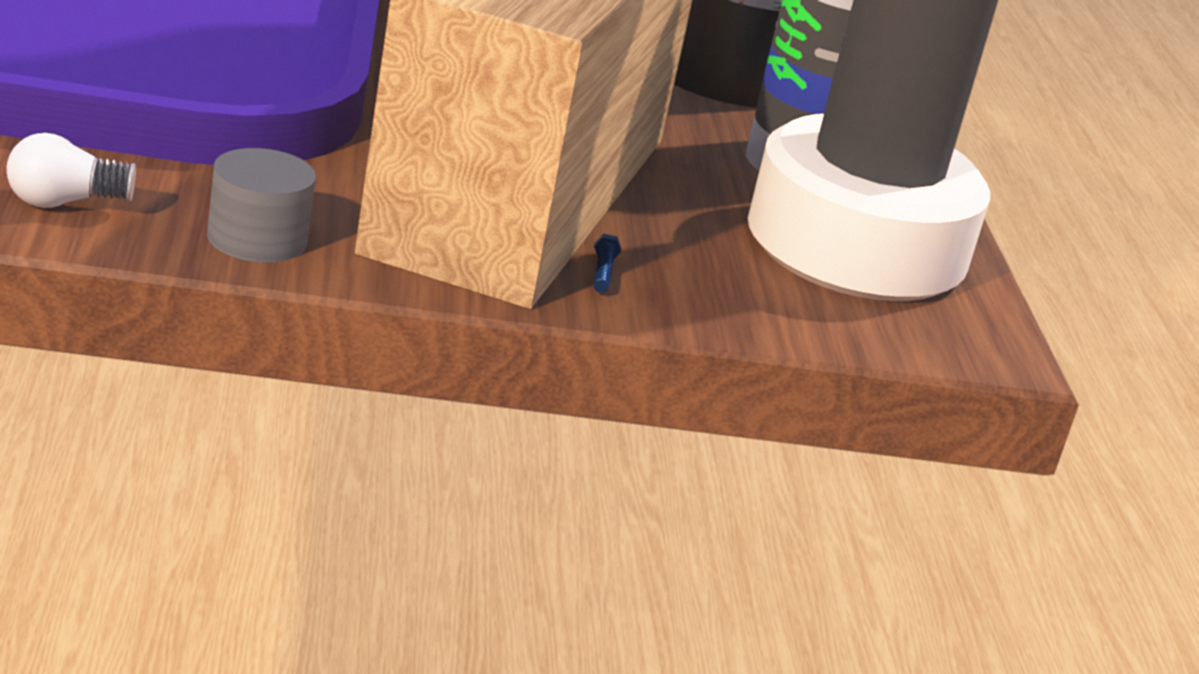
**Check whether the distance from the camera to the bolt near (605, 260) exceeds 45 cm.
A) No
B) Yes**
B

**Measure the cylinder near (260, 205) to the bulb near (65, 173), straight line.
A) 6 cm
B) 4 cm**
A

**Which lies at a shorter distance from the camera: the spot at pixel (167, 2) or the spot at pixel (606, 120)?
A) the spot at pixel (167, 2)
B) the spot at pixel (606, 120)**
B

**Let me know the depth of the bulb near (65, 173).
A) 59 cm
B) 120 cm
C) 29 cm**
A

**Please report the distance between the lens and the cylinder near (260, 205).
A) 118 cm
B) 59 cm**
B

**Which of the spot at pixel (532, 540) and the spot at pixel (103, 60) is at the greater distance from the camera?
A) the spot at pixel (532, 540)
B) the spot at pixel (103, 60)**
A

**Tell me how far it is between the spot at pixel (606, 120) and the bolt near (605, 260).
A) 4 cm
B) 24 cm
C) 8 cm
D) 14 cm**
A

